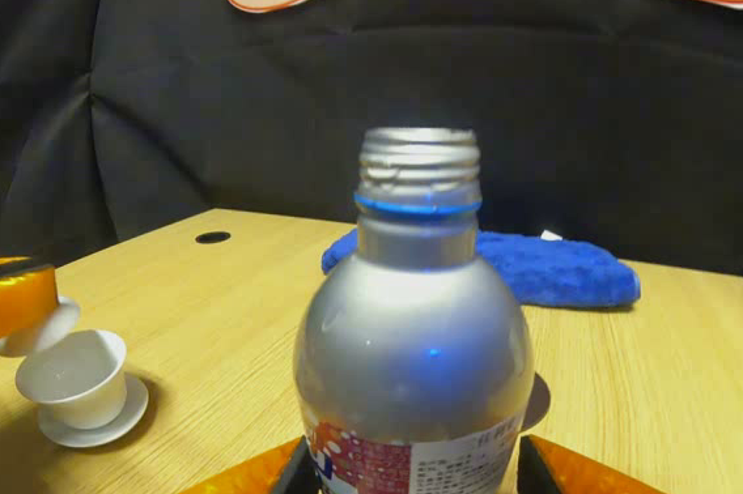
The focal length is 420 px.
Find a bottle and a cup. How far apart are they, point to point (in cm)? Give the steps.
Bottle: pixel (412, 360), depth ≈ 7.7 cm
Cup: pixel (75, 378), depth ≈ 20.0 cm
Offset across the image ≈ 23.3 cm
Depth offset = 20.0 - 7.7 = 12.3 cm
Distance = sqrt(offset across the image^2 + depth offset^2) = sqrt(23.3^2 + 12.3^2) = 26.3 cm
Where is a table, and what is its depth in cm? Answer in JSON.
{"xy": [684, 399], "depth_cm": 22.9}
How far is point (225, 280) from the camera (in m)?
0.411
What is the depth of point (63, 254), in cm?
56.2
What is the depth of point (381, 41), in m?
0.427
